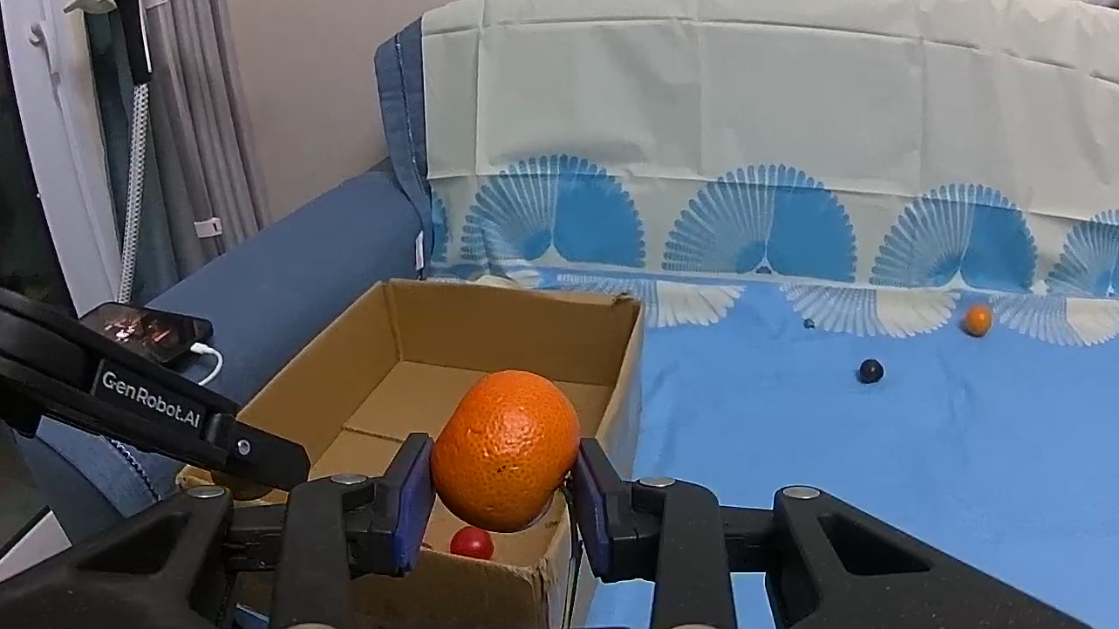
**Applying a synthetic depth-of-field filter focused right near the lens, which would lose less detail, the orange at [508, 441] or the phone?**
the orange

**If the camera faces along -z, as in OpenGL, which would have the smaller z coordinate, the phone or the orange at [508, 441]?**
the phone

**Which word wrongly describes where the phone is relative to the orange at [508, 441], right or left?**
right

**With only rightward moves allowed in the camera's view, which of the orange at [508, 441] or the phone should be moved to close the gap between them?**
the phone

